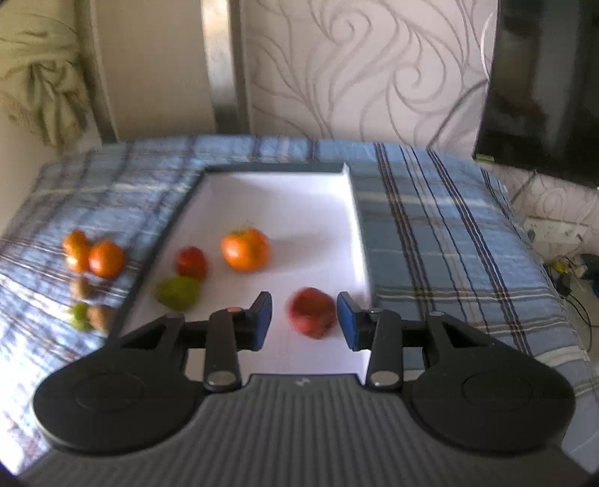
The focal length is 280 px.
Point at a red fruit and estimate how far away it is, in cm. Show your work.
Location: (313, 313)
Edge pixels: (302, 334), (321, 290)
Size in pixels = √((321 − 302)² + (334 − 290)²) = 48 px
Real size ≈ 3.1 cm
Depth = focal length × real size / size in pixels = 280 × 3.1 / 48 = 18.1 cm
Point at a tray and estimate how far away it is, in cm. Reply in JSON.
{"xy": [279, 171], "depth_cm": 31.6}
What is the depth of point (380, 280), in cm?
23.0
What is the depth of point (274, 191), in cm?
31.5
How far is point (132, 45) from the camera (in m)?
0.392
